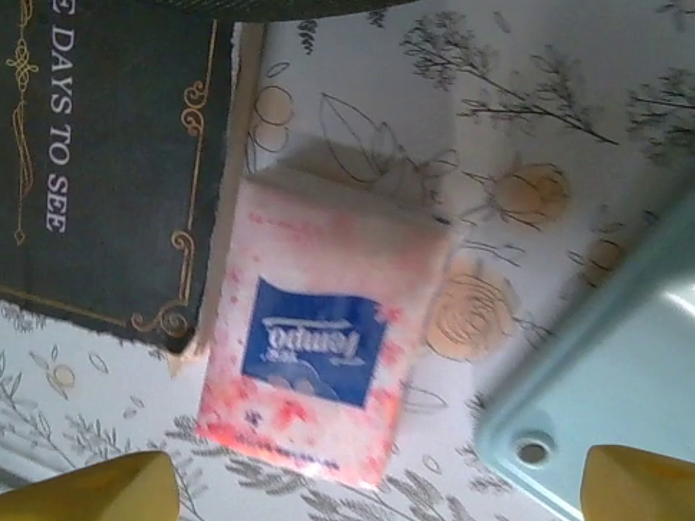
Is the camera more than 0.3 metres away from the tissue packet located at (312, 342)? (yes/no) No.
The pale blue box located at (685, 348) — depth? About 0.128 metres.
